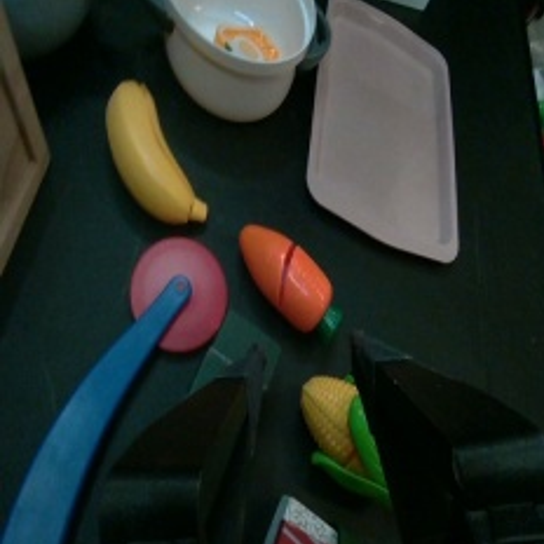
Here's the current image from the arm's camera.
is the banana at (x=141, y=155) thinner than 15 mm across Nope.
Which one is closer to the lens, the pink tray or the corn cob at (x=327, y=402), in this image? Of the pink tray and the corn cob at (x=327, y=402), the camera is closer to the corn cob.
What distance is the banana at (x=141, y=155) from the camera at? The photo places the banana at (x=141, y=155) at a depth of 222 mm.
